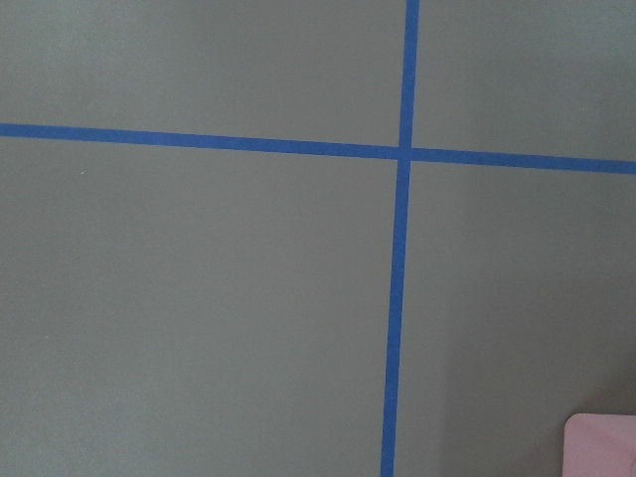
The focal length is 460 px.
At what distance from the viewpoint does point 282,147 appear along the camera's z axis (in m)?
0.354

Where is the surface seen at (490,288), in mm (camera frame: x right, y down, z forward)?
(131, 36, 352)

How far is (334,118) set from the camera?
1.165ft

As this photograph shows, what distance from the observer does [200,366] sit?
13.75 inches

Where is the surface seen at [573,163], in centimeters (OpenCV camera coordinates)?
(19.7, -6.0, 35.5)

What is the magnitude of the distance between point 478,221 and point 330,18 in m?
0.193

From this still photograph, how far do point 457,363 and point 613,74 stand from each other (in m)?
0.255

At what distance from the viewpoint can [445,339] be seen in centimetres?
35.1

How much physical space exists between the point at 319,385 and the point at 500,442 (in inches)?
5.65

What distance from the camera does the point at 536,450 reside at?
34.9 centimetres

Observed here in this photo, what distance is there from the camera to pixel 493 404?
35.0 cm

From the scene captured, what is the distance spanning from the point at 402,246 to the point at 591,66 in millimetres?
204

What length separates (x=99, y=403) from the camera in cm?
34.8

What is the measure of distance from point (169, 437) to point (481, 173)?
31.0 cm

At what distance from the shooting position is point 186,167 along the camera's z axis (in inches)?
13.91

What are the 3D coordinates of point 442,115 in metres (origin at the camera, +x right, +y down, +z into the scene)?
(0.095, -0.097, 0.356)

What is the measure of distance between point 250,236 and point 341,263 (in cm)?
7.2

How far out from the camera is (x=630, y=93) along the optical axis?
1.170 feet
